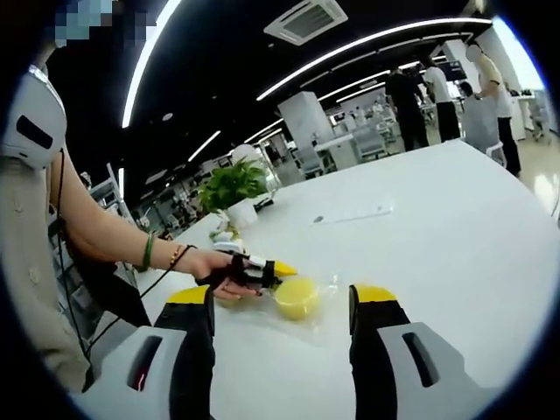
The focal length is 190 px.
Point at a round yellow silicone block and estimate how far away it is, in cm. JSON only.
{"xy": [296, 297], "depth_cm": 28.5}
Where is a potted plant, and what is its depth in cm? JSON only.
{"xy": [228, 192], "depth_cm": 82.0}
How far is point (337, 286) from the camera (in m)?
0.312
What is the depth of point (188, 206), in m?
5.476
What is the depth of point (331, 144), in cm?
311.0
